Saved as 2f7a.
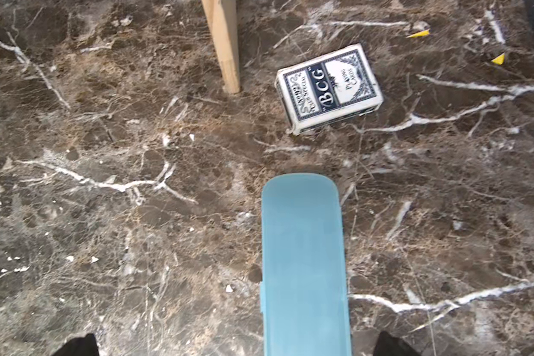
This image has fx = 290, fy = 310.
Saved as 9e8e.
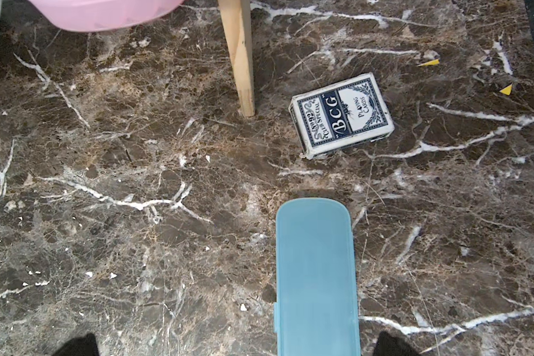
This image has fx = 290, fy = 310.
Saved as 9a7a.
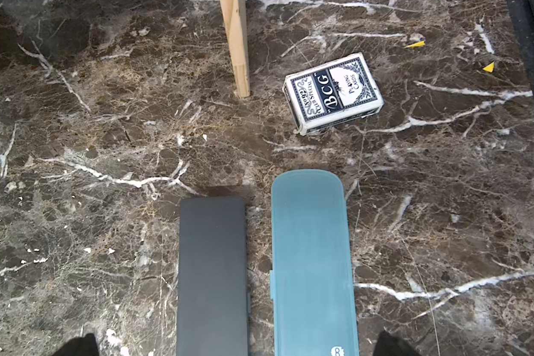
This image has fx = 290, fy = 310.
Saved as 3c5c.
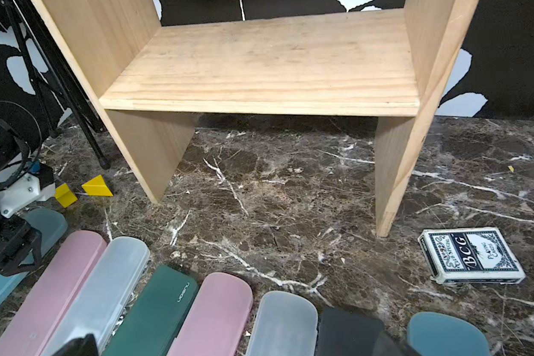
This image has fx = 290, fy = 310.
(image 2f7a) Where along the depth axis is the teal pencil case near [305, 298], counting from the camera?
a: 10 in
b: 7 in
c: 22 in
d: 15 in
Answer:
a
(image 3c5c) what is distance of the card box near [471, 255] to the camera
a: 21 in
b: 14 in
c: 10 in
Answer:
b
